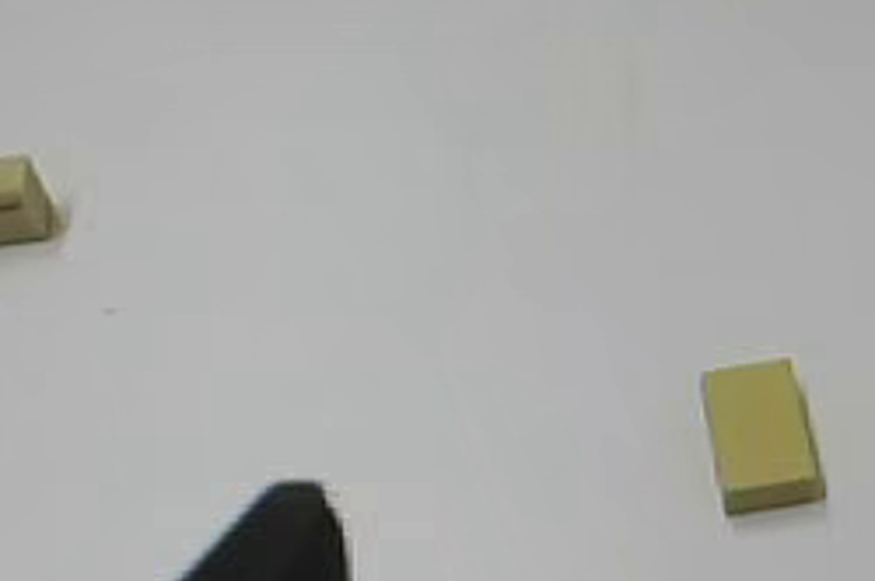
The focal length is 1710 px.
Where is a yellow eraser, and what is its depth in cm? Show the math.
Pixel: (754, 404)
Edges: (752, 364), (775, 506)
Apparent size = √((775 − 752)² + (506 − 364)²) = 144 px
Physical size ≈ 3.3 cm
Distance from the camera = focal length × physical size ÷ apparent size = 1710 × 3.3 ÷ 144 = 39.2 cm
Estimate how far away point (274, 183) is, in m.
0.437
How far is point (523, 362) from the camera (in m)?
0.399
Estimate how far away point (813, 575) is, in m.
0.363
